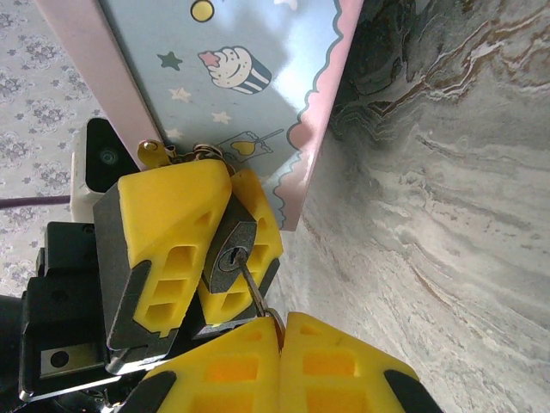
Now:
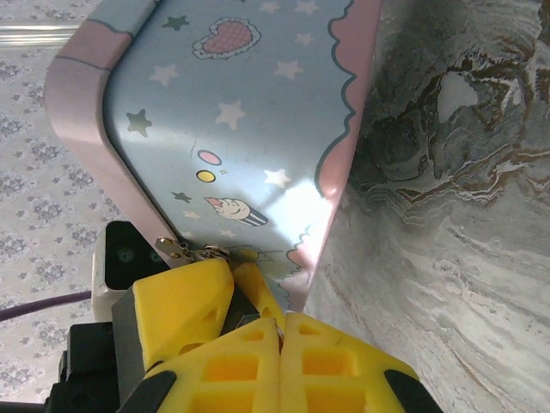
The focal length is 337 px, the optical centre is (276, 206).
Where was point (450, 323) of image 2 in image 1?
[412, 239]
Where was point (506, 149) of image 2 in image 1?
[484, 28]
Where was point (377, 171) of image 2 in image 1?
[350, 88]
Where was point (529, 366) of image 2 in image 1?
[483, 268]
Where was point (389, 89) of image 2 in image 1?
out of view
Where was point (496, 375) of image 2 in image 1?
[451, 284]
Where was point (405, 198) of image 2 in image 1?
[376, 112]
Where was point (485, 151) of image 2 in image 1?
[461, 36]
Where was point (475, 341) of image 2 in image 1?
[434, 252]
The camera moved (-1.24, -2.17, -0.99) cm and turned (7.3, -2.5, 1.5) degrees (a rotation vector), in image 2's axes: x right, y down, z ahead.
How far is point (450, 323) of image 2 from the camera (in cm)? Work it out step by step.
Match in image 1: (412, 239)
Lens distortion: small
Without the rotation = (412, 239) rotated by (-7.3, 2.5, -1.5) degrees = (434, 280)
Parallax in y = 280 - 323 = -43 px
Pixels from centre = 280 - 206 = 74 px
Depth = (focal length * move down - pixels from centre * move ahead) / parallax = (337 * (-2.17) - 74 * (-0.99)) / (-43) = (-731.29 - (-73.26)) / (-43) = -658.03 / (-43) = 15.3 cm
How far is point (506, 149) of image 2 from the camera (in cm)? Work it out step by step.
Match in image 1: (484, 28)
Lens distortion: small
Without the rotation = (484, 28) rotated by (-7.3, 2.5, -1.5) degrees = (488, 71)
Parallax in y = 71 - 149 = -78 px
Pixels from centre = 71 - 206 = -135 px
Depth = (focal length * move down - pixels from centre * move ahead) / parallax = (337 * (-2.17) - (-135) * (-0.99)) / (-78) = (-731.29 - 133.65) / (-78) = -864.94 / (-78) = 11.1 cm
